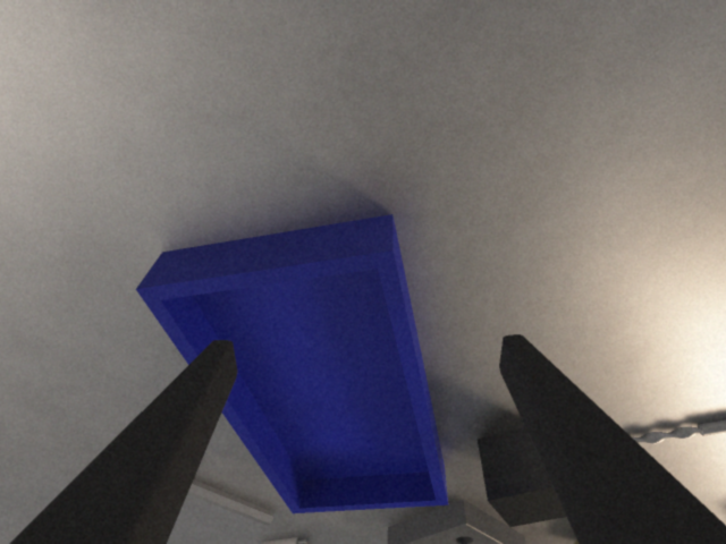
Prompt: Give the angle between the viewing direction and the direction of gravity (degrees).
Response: 38 deg

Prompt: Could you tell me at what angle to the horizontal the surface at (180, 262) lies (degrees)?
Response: 90 deg

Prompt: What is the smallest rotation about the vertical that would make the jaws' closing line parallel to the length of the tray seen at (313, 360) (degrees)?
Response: 79 deg

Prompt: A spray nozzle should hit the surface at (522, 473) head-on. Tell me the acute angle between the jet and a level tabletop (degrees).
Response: 0 deg

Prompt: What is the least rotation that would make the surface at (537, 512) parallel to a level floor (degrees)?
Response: 0 deg

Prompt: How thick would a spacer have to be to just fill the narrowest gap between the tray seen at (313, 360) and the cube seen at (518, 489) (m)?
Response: 0.02 meters

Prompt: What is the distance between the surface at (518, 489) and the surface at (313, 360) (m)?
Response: 0.11 meters

